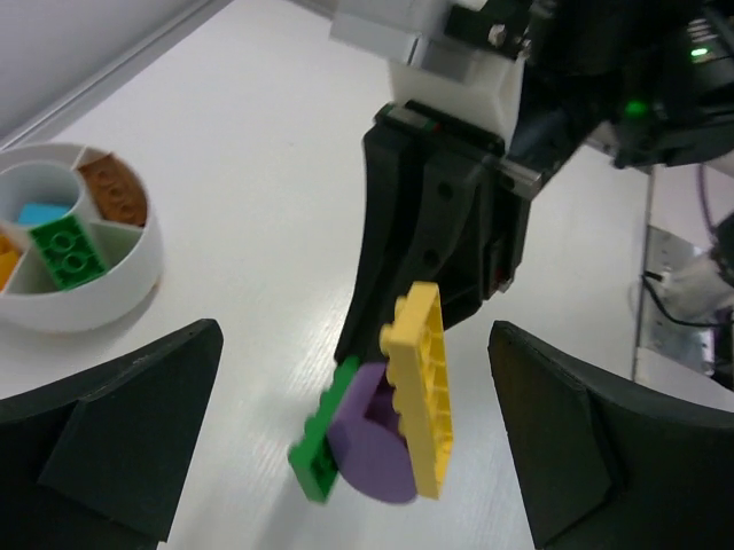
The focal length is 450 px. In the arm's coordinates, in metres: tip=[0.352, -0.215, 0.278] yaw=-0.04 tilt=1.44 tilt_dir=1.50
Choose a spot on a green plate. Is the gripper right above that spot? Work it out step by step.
Green plate: pixel (323, 433)
Where the gripper would land: (326, 396)
Error right in the picture ~ 0.000 m
Error up in the picture ~ -0.017 m
Picture right, in the arm's axes = (cos(yaw), sin(yaw)) = (cos(-0.04), sin(-0.04)) = (0.999, -0.040)
Picture up, in the arm's axes = (-sin(yaw), cos(yaw)) = (0.040, 0.999)
Move = error right * picture right + error up * picture up = 0.000 * (0.999, -0.040) + (-0.017) * (0.040, 0.999) = (-0.001, -0.017) m
New position = tip + move = (0.352, -0.215) + (-0.001, -0.017) = (0.351, -0.232) m
Length of the move = sqrt((-0.001)**2 + (-0.017)**2) = 0.017 m
Lined up (within 0.02 m)? 0.017 < 0.02, so yes
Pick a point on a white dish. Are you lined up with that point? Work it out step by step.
White dish: pixel (115, 287)
Where the gripper would land: (326, 396)
Error right in the picture ~ -0.157 m
Error up in the picture ~ 0.116 m
Picture right, in the arm's axes = (cos(yaw), sin(yaw)) = (cos(-0.04), sin(-0.04)) = (0.999, -0.040)
Picture up, in the arm's axes = (-sin(yaw), cos(yaw)) = (0.040, 0.999)
Move = error right * picture right + error up * picture up = -0.157 * (0.999, -0.040) + 0.116 * (0.040, 0.999) = (-0.152, 0.122) m
New position = tip + move = (0.352, -0.215) + (-0.152, 0.122) = (0.200, -0.093) m
Length of the move = sqrt((-0.152)**2 + 0.122**2) = 0.195 m
Lined up (within 0.02 m)? 0.195 >= 0.02, so no
